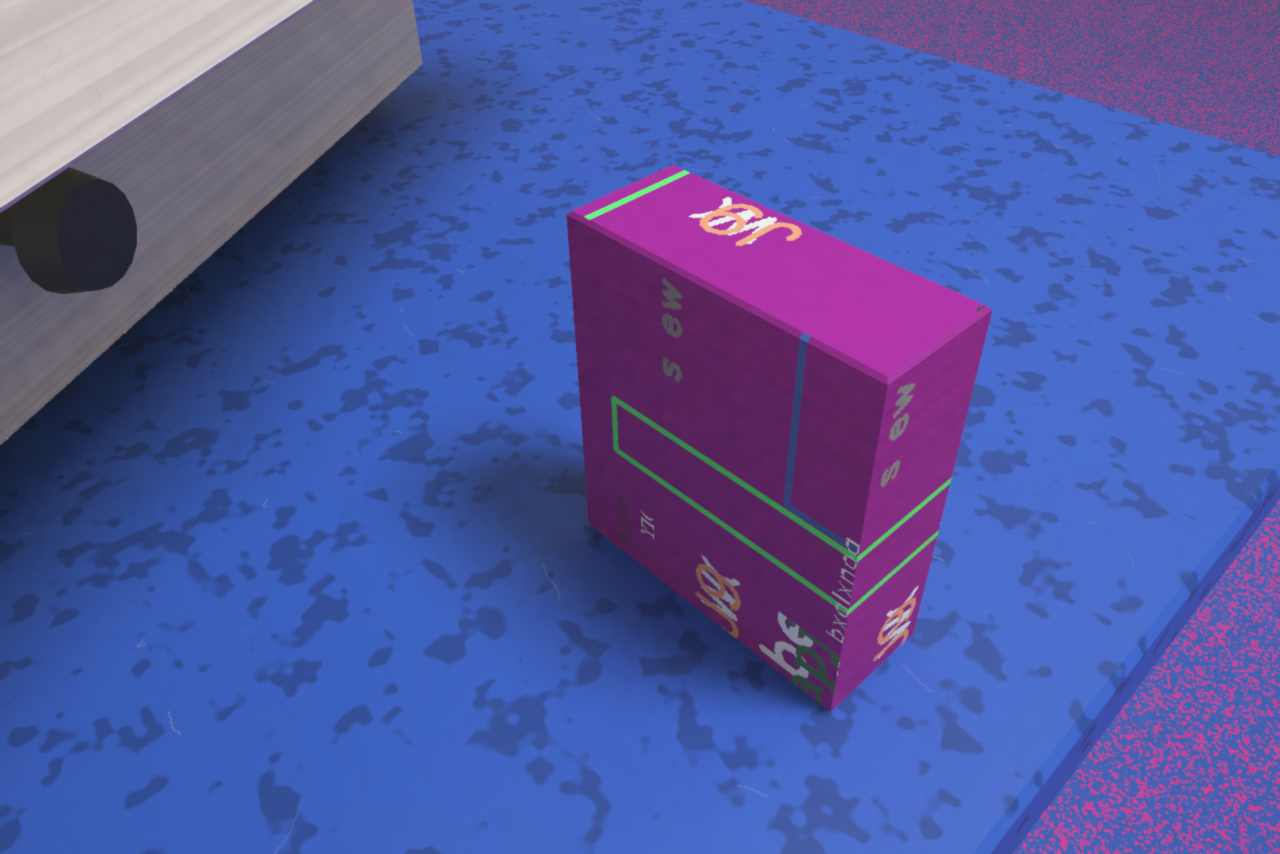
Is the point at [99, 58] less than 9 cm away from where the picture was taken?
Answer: no
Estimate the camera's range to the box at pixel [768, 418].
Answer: 16.9 cm
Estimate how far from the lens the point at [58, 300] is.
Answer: 25.1 cm
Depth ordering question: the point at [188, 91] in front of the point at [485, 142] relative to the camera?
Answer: yes
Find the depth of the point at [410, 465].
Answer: 25.4 cm
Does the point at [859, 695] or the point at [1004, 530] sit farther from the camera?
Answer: the point at [1004, 530]
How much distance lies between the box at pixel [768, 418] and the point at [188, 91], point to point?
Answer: 20.8 cm
